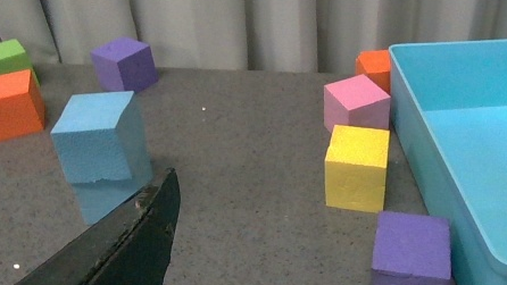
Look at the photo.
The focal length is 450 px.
Operator: Report the horizontal and vertical correction that brings the gripper in line with the purple cube @ column 410, row 263. Report lengths in centimetres. A rough figure will do.
Robot: 6 centimetres to the right; 22 centimetres down.
Operator: After a 5.9 centimetres push forward along its pointing axis, is the end effector still shy of the purple cube @ column 410, row 263?
Robot: Yes.
